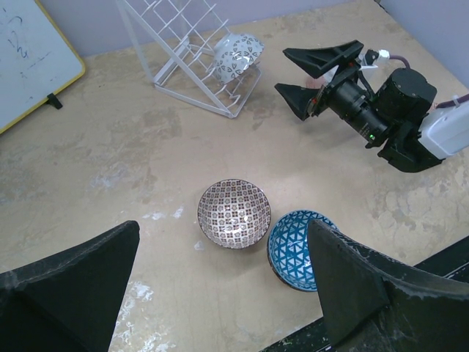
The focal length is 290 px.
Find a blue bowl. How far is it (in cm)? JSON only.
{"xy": [287, 243], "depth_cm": 46.0}
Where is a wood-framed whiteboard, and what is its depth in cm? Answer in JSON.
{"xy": [39, 62], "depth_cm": 54.9}
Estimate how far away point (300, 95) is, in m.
0.54
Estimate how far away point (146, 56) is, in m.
0.68
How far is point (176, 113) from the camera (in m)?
0.60
